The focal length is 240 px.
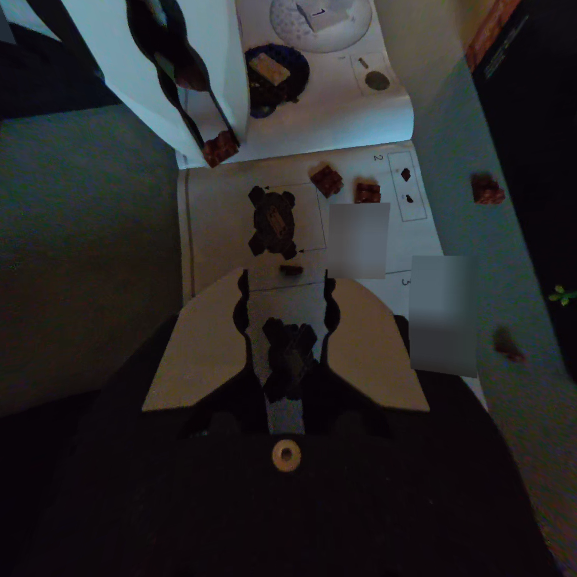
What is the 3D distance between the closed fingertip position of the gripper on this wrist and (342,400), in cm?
8.7

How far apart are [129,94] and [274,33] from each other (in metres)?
0.173

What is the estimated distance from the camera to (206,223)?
17.2 centimetres

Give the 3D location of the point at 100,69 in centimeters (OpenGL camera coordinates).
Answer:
(-8.7, 10.1, -11.2)

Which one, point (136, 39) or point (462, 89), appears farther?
point (462, 89)

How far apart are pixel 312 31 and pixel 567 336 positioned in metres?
0.297

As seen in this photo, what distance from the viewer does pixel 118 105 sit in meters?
0.197

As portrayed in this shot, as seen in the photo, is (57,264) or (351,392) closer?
(351,392)

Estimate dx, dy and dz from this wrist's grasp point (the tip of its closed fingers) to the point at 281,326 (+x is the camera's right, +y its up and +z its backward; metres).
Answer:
(-0.003, -0.035, -0.013)

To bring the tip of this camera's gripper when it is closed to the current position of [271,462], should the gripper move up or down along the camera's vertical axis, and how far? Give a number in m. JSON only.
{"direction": "down", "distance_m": 0.045}

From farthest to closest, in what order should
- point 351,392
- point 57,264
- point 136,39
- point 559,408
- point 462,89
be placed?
point 462,89 > point 57,264 > point 559,408 > point 136,39 > point 351,392

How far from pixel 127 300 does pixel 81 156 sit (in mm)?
124

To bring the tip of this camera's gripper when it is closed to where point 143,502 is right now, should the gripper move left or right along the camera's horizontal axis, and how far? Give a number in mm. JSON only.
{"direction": "left", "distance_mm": 24}

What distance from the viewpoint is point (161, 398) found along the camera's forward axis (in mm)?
64

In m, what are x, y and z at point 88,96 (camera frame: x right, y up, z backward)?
(-0.157, 0.151, -0.190)

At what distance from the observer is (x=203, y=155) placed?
0.385 feet

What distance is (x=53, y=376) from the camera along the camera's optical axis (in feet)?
0.499

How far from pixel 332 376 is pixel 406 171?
0.171 meters

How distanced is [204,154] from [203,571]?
137mm

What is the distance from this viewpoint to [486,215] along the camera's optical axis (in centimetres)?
17.0

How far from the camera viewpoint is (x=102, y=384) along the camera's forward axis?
0.151 metres

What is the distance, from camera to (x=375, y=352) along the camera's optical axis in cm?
7.7

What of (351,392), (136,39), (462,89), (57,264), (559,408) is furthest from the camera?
(462,89)

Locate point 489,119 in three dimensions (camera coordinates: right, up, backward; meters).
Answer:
(0.152, 0.128, -0.183)

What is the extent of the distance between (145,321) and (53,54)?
0.219 m

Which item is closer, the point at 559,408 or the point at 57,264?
the point at 559,408

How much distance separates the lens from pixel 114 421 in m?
0.059
